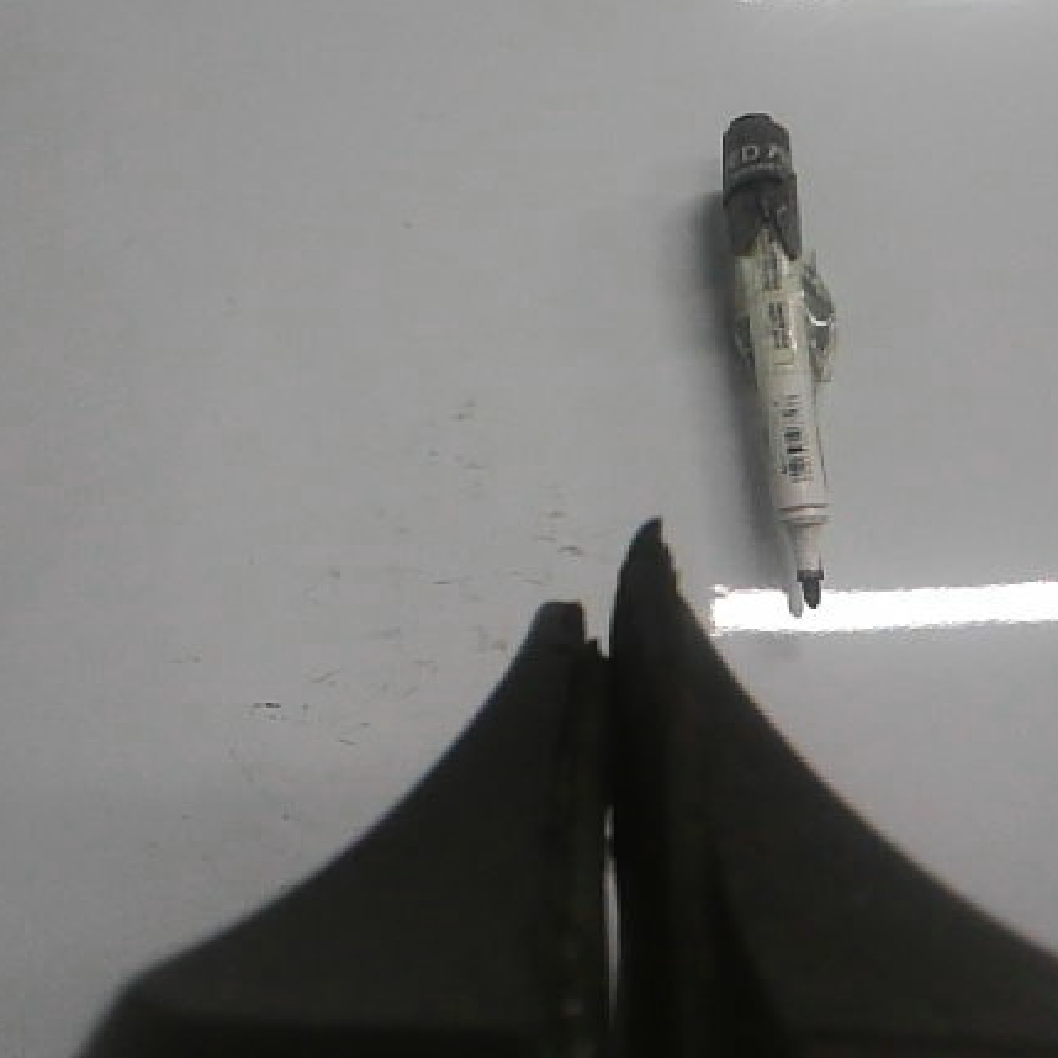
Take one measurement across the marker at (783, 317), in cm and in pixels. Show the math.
True span ≈ 13.4 cm
Edges: (765, 118), (809, 604)
Span in pixels = √((809 − 765)² + (604 − 118)²) = 488 px
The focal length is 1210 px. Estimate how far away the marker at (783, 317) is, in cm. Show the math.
Distance = focal length × true span / span in pixels = 1210 × 13.4 / 488 = 33.2 cm
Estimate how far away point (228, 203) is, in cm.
36.2
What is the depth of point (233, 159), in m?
0.365
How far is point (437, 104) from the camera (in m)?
0.368
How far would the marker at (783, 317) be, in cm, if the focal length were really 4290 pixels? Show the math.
Distance = focal length × true span / span in pixels = 4290 × 13.4 / 488 = 117.8 cm
